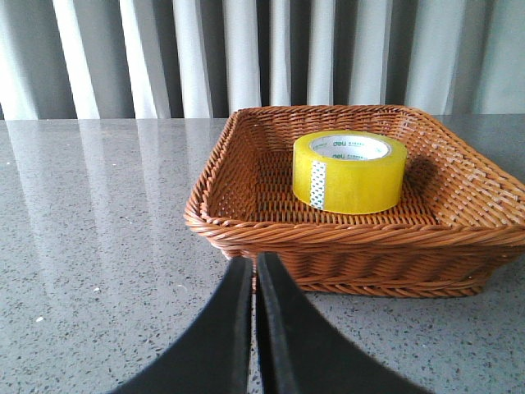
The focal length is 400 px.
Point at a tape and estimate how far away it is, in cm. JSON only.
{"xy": [350, 171], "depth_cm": 36.4}
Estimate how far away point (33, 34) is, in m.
0.745
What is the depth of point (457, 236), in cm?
24.1
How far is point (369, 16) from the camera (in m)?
0.690
